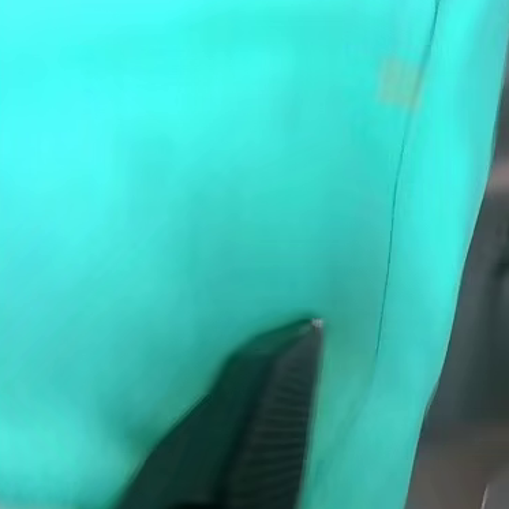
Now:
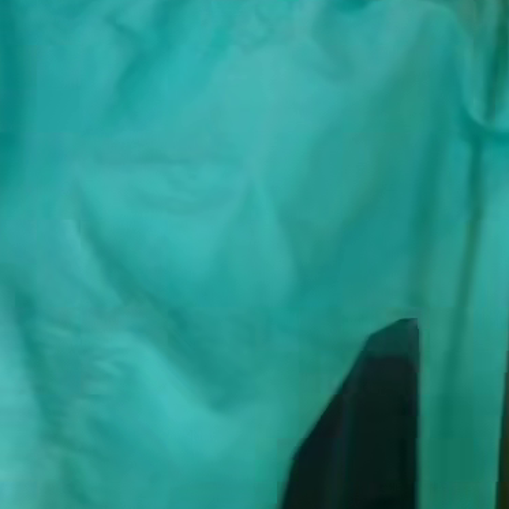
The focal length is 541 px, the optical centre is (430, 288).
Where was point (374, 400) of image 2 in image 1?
on the gripper
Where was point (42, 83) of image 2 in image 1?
out of view
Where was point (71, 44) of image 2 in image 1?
out of view
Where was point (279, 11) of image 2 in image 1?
out of view
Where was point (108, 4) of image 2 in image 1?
out of view
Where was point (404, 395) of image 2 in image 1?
on the gripper
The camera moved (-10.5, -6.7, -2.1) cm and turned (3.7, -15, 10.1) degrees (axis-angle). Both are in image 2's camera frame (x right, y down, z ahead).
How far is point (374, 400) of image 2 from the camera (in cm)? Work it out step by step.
In image 1: it moves with the camera, so can't triangulate
Depth ≈ 7.4 cm
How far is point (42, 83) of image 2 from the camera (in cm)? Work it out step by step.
In image 1: out of view, so can't triangulate
Depth ≈ 19.0 cm
